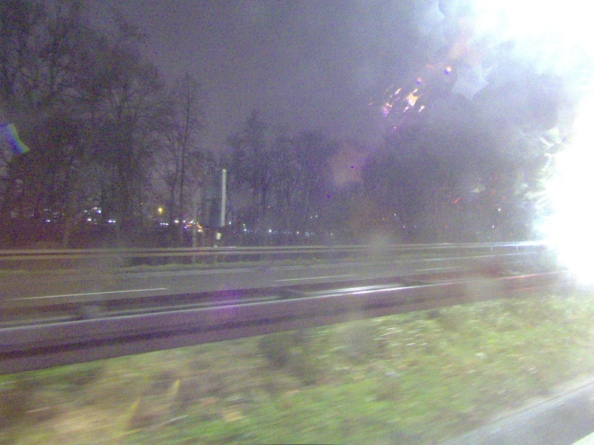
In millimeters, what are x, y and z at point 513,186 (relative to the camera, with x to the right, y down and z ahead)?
(23087, -3698, 38687)

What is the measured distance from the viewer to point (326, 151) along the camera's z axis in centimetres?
4564

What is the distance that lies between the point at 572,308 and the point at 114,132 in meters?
23.8

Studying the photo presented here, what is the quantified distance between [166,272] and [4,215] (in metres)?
19.4

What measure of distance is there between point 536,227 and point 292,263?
1211 inches

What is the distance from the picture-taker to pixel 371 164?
5601 centimetres

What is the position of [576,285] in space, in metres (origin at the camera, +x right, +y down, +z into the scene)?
(5.20, 1.13, 6.71)

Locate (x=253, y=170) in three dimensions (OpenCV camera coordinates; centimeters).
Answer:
(-478, -549, 4036)

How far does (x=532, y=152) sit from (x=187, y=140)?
3855 centimetres

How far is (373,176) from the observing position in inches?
2116

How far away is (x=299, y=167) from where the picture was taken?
40.3 m

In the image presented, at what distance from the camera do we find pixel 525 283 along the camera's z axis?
5.66 metres

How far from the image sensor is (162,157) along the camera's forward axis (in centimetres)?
3833

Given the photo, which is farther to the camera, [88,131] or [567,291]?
[88,131]

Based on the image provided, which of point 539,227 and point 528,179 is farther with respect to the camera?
point 528,179

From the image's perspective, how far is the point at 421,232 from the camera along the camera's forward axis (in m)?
27.3

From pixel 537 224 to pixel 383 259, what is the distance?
25796 mm

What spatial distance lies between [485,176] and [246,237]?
780 inches

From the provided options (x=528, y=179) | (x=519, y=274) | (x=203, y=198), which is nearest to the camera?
(x=519, y=274)

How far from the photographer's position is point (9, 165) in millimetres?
24369

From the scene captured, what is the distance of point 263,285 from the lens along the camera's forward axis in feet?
28.9

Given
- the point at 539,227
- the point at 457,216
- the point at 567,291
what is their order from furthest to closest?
the point at 539,227, the point at 457,216, the point at 567,291

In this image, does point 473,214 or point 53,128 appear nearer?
point 53,128
